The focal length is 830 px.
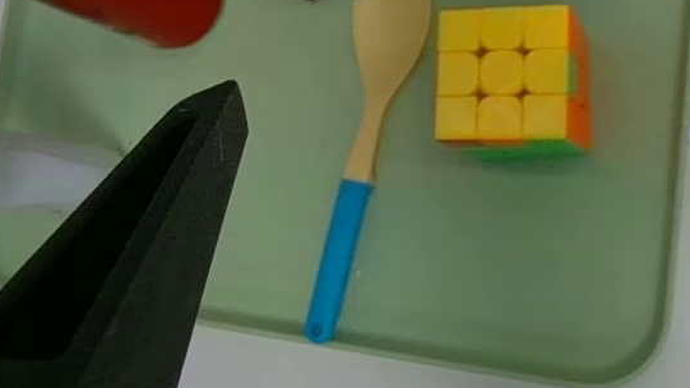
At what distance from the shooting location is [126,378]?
0.285 feet

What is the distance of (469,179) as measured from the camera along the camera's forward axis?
387 mm

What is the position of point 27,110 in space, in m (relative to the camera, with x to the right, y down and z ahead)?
(-0.176, -0.048, 0.502)

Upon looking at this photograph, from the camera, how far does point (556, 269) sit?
36.6cm

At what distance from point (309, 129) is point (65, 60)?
0.159m

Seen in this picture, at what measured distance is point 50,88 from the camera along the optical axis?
0.496 metres

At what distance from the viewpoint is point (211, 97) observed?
0.377 feet

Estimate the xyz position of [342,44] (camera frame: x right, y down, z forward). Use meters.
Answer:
(0.000, -0.076, 0.421)

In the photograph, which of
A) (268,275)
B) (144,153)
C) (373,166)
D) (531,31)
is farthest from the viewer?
(268,275)

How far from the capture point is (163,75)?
0.465 meters

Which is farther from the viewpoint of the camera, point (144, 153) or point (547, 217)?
point (547, 217)

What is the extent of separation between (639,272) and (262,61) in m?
0.219

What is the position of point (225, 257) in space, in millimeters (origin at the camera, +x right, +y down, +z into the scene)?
(-58, 31, 440)

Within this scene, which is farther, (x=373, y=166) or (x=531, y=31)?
(x=373, y=166)

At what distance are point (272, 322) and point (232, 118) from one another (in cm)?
31.8

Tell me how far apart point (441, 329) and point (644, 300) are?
0.310 feet

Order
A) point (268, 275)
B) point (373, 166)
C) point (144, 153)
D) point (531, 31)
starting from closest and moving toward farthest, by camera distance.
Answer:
point (144, 153) → point (531, 31) → point (373, 166) → point (268, 275)

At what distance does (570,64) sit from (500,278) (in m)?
0.108

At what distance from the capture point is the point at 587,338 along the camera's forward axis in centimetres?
35.8

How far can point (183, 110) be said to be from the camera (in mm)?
113

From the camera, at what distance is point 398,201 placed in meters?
0.402

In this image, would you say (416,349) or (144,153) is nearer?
(144,153)

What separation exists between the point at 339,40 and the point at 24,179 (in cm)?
15.8
